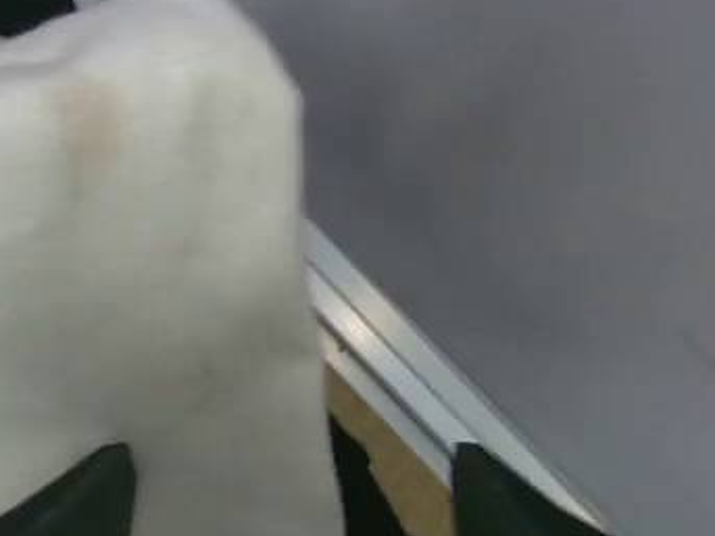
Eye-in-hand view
point (176, 32) distance from lens: 12.9 cm
line length point (201, 439) to point (34, 372): 3.2 cm
point (132, 90) depth: 12.6 cm
nearest pick (point (582, 282), point (157, 126)): point (157, 126)
